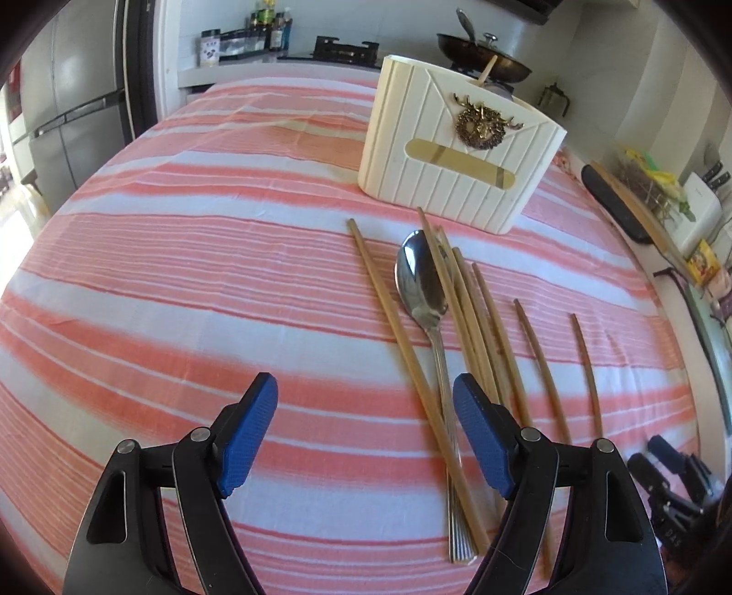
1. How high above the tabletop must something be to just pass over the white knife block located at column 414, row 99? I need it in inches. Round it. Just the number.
5
